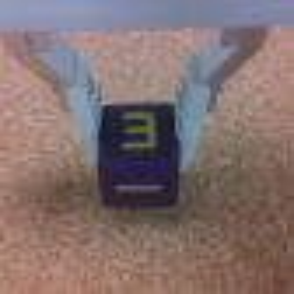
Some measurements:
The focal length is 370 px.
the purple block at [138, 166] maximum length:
4.7cm
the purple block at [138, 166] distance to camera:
16.0cm
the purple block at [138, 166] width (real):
3.4cm
